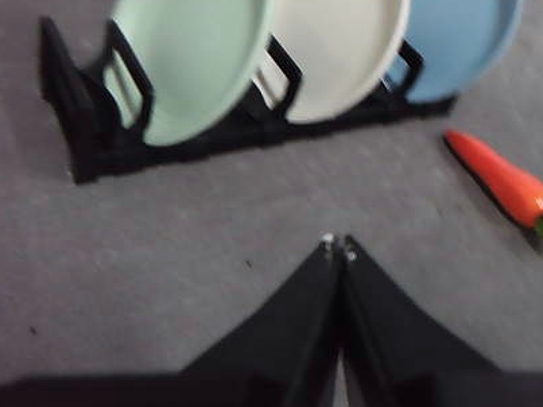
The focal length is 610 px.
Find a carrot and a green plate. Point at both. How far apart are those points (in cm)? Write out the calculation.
Carrot: at (522, 193), depth ≈ 56.2 cm
Green plate: at (192, 4), depth ≈ 53.0 cm
Offset across the image ≈ 33.9 cm
Depth offset = 56.2 - 53.0 = 3.2 cm
Straight-line distance = √(offset across the image² + depth offset²) = √(33.9² + 3.2²) = 34.1 cm
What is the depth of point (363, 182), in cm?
55.8
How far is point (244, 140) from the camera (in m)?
0.545
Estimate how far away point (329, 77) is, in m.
0.572
